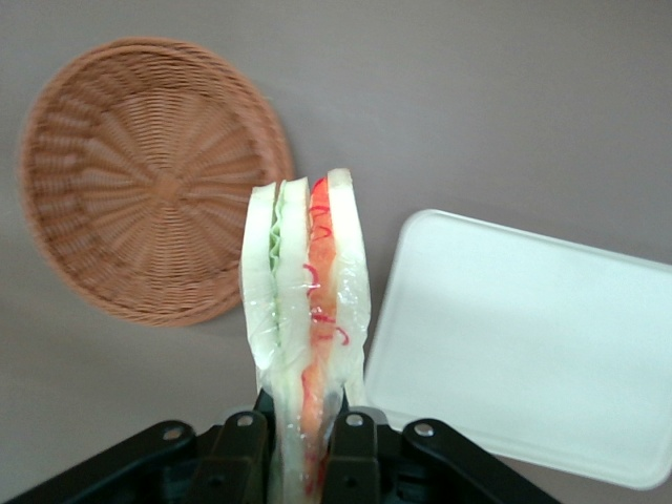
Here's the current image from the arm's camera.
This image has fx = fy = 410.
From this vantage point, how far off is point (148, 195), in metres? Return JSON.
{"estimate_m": 0.459}
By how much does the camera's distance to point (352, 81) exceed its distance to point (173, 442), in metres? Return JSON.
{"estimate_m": 0.337}
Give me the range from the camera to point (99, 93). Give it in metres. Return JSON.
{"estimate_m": 0.429}
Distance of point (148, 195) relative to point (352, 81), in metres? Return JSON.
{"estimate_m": 0.261}
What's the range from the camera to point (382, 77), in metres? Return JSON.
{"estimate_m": 0.440}
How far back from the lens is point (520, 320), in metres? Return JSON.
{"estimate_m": 0.470}
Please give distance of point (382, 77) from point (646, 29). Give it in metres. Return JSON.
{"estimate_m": 0.273}
